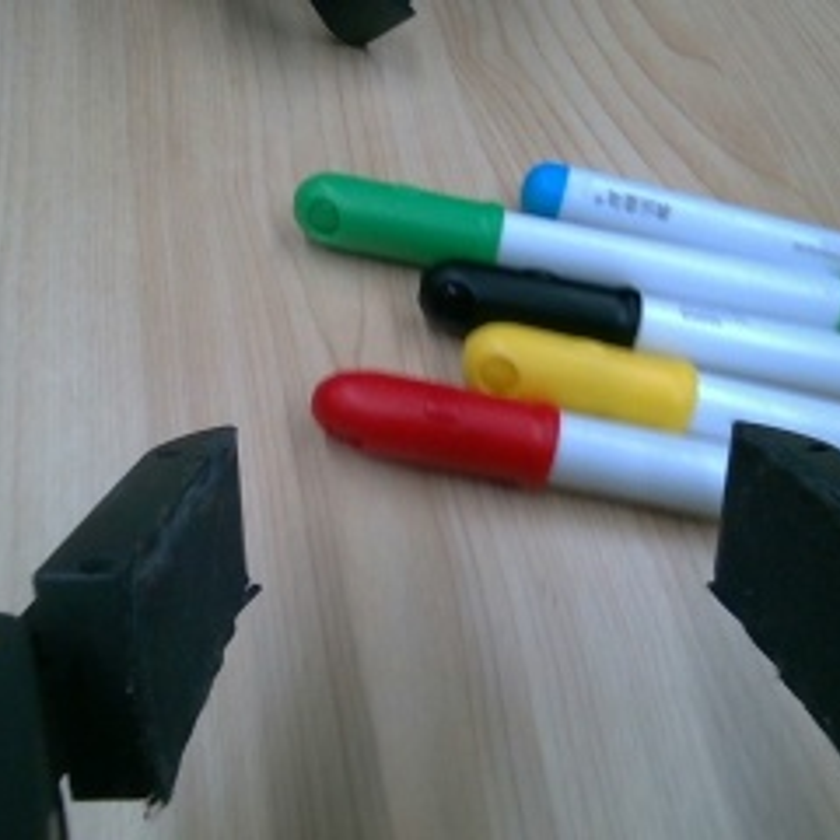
the yellow cap located at (540, 365) size along longest axis: 46mm
object width the yellow cap located at (540, 365): 15mm
